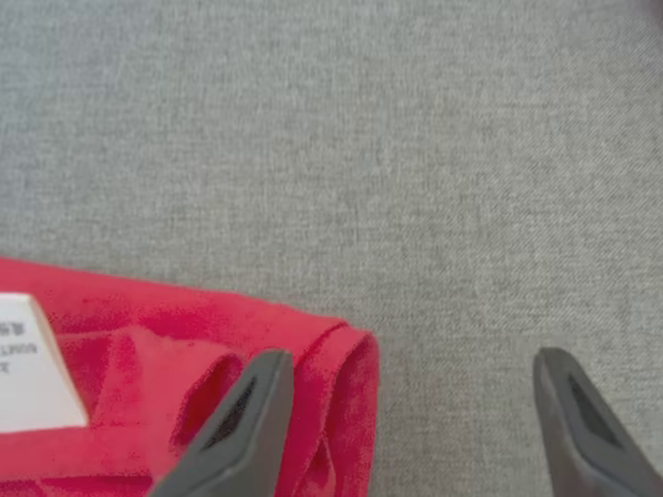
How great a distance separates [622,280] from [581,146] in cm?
4.0

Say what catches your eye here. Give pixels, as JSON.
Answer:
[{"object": "hem", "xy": [346, 391]}]

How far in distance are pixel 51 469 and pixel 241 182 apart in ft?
0.27

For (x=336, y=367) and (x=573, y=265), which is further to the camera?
(x=573, y=265)

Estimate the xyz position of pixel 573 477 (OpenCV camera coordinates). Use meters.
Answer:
(0.033, 0.032, 0.078)

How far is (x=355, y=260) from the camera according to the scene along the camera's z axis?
0.16m

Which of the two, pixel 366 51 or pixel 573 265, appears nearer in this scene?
pixel 573 265

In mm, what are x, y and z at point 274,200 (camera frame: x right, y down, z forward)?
(-15, -13, 170)

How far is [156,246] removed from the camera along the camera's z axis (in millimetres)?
170

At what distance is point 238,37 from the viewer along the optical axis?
7.56 inches

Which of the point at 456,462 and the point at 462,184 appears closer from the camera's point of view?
the point at 456,462

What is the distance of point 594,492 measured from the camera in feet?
0.24

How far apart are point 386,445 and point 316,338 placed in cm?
3.5

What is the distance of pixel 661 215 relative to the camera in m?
0.15

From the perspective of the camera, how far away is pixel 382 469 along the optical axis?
0.470ft

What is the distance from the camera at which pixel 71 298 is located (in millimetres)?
159

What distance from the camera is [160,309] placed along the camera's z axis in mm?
154
